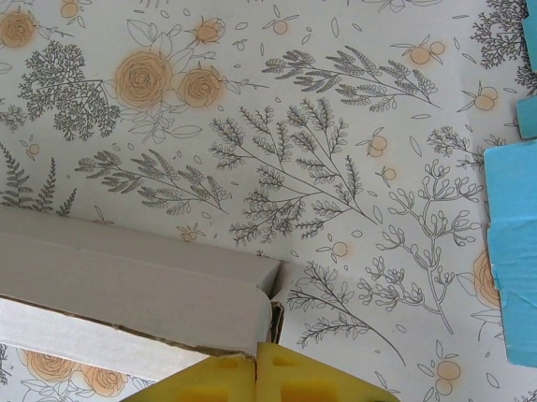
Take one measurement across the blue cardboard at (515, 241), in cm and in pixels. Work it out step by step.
Real size: about 12.4 cm
Edges: (515, 144), (515, 364)
Size in the image = 364 - 144 = 220 px
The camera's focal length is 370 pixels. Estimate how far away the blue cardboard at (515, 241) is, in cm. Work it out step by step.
Depth = focal length * real size / size in the image = 370 * 12.4 / 220 = 20.9 cm
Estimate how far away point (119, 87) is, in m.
0.25
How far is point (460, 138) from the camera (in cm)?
21.9
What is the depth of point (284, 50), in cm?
23.6
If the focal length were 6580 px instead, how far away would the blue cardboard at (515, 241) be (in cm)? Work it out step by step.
Depth = focal length * real size / size in the image = 6580 * 12.4 / 220 = 370.9 cm
